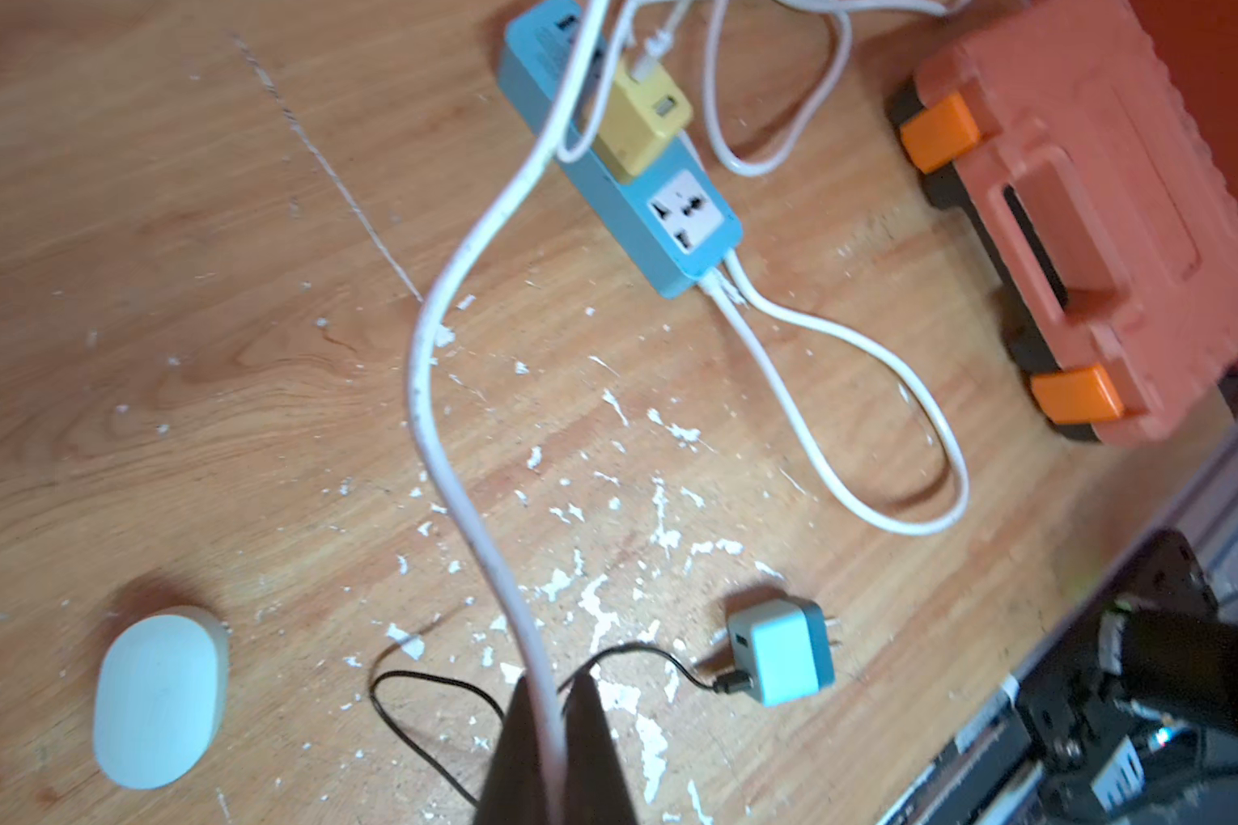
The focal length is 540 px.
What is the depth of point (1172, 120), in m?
0.381
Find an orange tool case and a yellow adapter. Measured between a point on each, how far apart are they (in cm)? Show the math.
Orange tool case: at (1048, 132), depth ≈ 34.6 cm
Yellow adapter: at (649, 112), depth ≈ 24.5 cm
Offset in the image plane ≈ 27.4 cm
Depth offset = 34.6 − 24.5 = 10.1 cm
Straight-line distance = √(offset in the image plane² + depth offset²) = √(27.4² + 10.1²) = 29.2 cm
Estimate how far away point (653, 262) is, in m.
0.302
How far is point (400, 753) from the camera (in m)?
0.251
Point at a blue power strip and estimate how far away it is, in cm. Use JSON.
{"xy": [670, 219], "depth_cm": 29.1}
